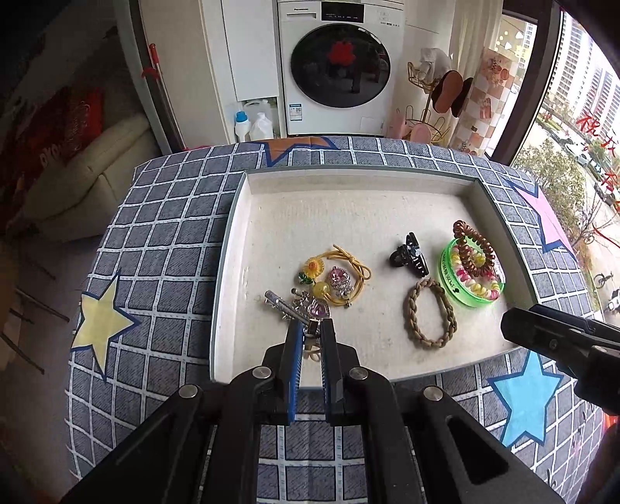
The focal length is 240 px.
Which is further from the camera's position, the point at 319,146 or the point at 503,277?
the point at 319,146

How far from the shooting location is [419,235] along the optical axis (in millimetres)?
233

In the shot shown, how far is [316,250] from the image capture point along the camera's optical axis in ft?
0.738

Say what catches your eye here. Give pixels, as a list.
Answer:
- cream hair tie (312, 351)

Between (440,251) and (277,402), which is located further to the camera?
(440,251)

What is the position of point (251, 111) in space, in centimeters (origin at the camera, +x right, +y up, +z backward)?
(-33.6, 84.0, -108.8)

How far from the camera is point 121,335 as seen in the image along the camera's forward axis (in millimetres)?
181

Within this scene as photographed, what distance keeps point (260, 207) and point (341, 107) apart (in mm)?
1160

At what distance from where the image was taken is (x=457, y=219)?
9.67 inches

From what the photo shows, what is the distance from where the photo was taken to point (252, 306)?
0.649 ft

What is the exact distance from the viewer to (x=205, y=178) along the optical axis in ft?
0.959

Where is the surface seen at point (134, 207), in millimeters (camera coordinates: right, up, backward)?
(-261, 84, -271)

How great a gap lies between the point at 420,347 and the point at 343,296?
7.9cm

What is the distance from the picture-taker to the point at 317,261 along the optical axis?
0.663 feet

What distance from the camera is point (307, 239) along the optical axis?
232mm

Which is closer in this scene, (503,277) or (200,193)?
(503,277)

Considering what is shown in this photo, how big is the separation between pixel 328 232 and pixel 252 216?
84 mm

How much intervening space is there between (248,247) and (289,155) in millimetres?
157
